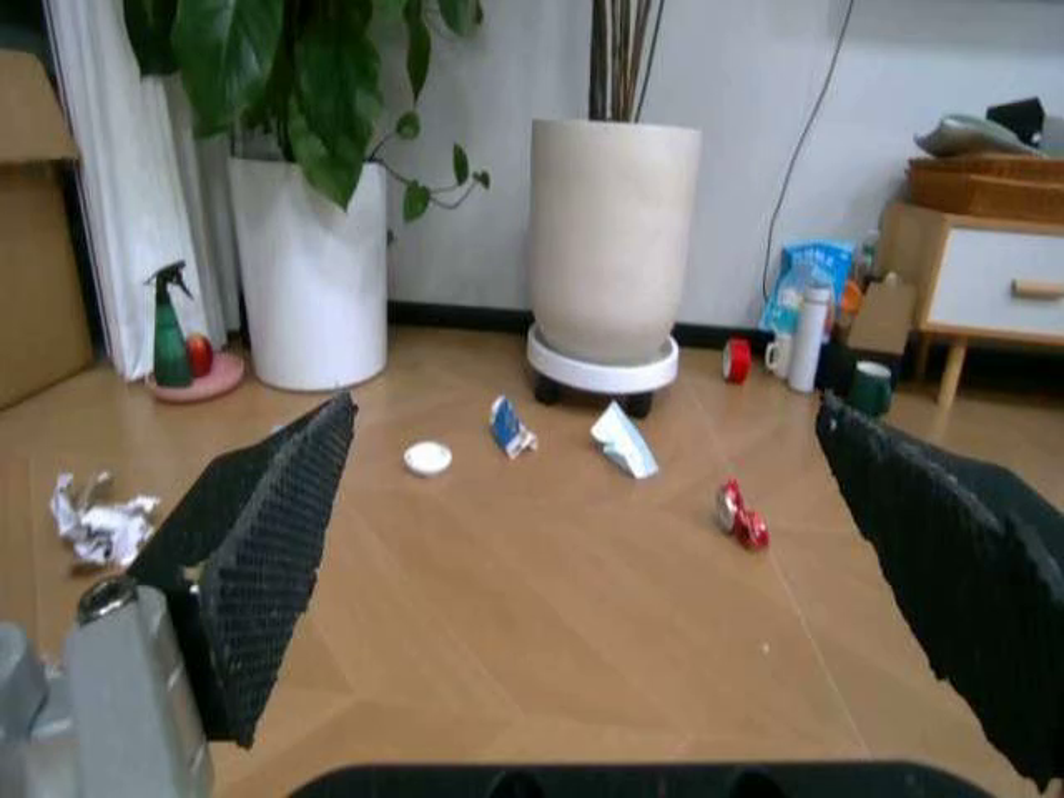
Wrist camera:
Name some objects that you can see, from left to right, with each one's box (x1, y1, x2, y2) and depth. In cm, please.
1. crumpled white paper: [50, 470, 160, 567]; 79.8 cm
2. green spray bottle: [146, 261, 193, 387]; 123.7 cm
3. white plant pot: [229, 158, 387, 391]; 125.8 cm
4. white lid: [404, 441, 452, 477]; 107.4 cm
5. white plant pot: [529, 120, 702, 364]; 115.5 cm
6. crumpled white paper: [590, 401, 658, 479]; 113.3 cm
7. crushed red can: [717, 479, 770, 550]; 91.5 cm
8. red tape roll: [723, 337, 751, 384]; 150.2 cm
9. white bottle: [788, 284, 831, 392]; 147.1 cm
10. white lid: [805, 284, 831, 304]; 144.7 cm
11. green mug: [850, 361, 893, 417]; 136.7 cm
12. wooden cabinet: [878, 203, 1064, 406]; 135.2 cm

